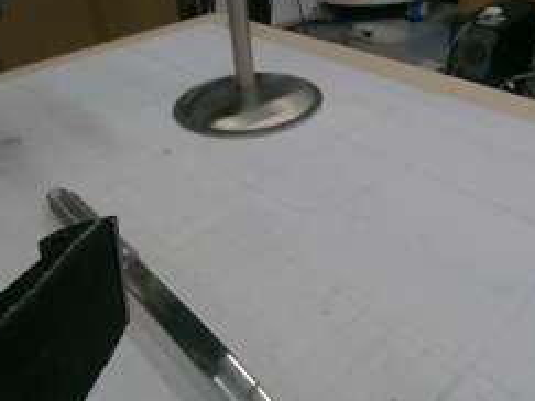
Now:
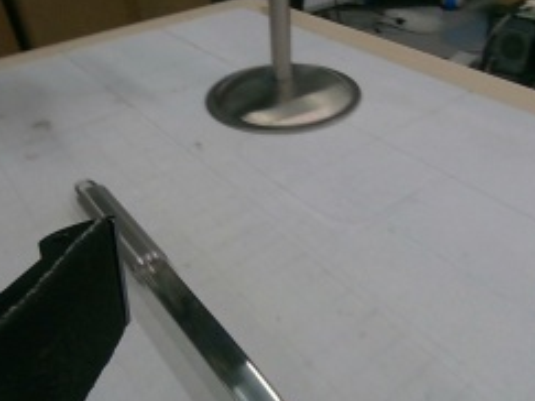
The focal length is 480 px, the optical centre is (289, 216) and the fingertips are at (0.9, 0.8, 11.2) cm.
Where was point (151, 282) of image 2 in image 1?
[126, 278]
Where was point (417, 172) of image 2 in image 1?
[376, 165]
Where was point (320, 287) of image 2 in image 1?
[285, 273]
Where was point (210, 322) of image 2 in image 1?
[182, 311]
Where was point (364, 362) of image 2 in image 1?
[327, 337]
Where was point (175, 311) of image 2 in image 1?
[147, 303]
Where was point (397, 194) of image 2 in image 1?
[357, 186]
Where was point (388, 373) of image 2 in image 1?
[350, 345]
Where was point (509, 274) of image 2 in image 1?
[463, 251]
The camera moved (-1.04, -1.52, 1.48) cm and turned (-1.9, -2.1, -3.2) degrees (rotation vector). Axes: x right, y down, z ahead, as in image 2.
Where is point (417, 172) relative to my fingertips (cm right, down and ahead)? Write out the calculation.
Same point in image 1: (376, 165)
Lens distortion: small
With the camera's turn undone = (376, 165) rotated by (1.9, 2.1, 3.2) degrees = (398, 154)
Shift in x = 398 - 417 = -19 px
Pixels from centre = 398 - 289 = 109 px
Depth = (focal length · move right - pixels from centre · move ahead) / shift = (480 · (-1.04) - 109 · 1.48) / (-19) = (-499.2 - 161.32) / (-19) = -660.52 / (-19) = 34.8 cm
Right of the camera = (x - centre x) · depth / focal length = (417 - 289) · 34.8 / 480 = 9.3 cm
Down from the camera = (y - centre y) · depth / focal length = (172 - 216) · 34.8 / 480 = -3.2 cm
Offset = (right, down, depth) - fingertips = (9.3, -3.2, 34.8) - (0.9, 0.8, 11.2) = (8.4, -4.0, 23.6) cm
Between the fingers? no
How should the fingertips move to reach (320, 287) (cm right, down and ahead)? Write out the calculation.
Same point in image 1: (285, 273)
Lens distortion: small
With the camera's turn undone = (285, 273) rotated by (1.9, 2.1, 3.2) degrees = (300, 257)
Shift in y = 257 - 287 = -30 px
Pixels from centre = 257 - 216 = 41 px
Depth = (focal length · move down - pixels from centre · move ahead) / shift = (480 · (-1.52) - 41 · 1.48) / (-30) = (-729.6 - 60.68) / (-30) = -790.28 / (-30) = 26.3 cm
Right of the camera = (x - centre x) · depth / focal length = (320 - 289) · 26.3 / 480 = 1.7 cm
Down from the camera = (y - centre y) · depth / focal length = (287 - 216) · 26.3 / 480 = 3.9 cm
Offset = (right, down, depth) - fingertips = (1.7, 3.9, 26.3) - (0.9, 0.8, 11.2) = (0.8, 3.1, 15.1) cm
Between the fingers? no
